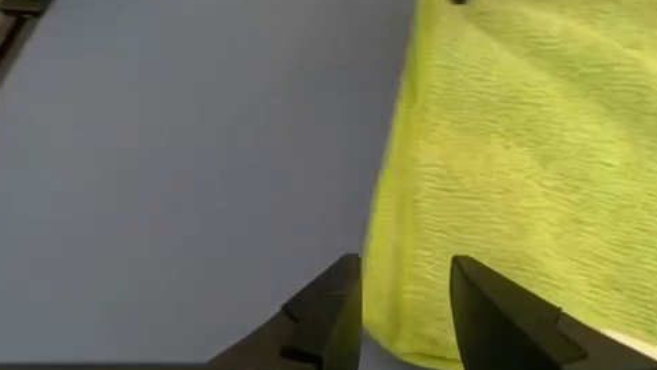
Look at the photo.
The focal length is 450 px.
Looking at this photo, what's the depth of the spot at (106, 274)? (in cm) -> 16.6 cm.
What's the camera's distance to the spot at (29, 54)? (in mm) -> 225 mm.
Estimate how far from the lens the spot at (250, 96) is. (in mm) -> 196 mm.
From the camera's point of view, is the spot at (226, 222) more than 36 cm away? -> No.
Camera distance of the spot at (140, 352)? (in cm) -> 14.9 cm.
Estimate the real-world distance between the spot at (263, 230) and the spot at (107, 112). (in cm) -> 9.7 cm.
